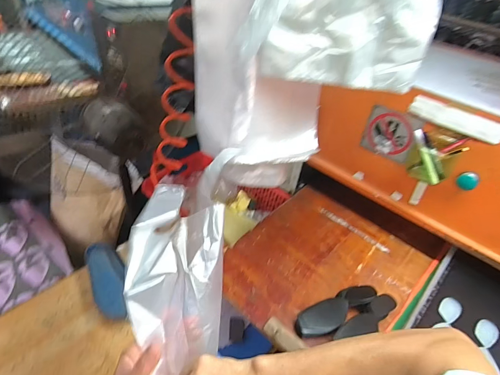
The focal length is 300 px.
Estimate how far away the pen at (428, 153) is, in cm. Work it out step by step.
Edge pixels: (421, 128), (436, 184)
Actual size across the view: about 13.2 cm
Apparent size = sqrt((436 - 421)^2 + (184 - 128)^2) = 58 px
Depth = focal length * actual size / apparent size = 300 * 13.2 / 58 = 68.3 cm
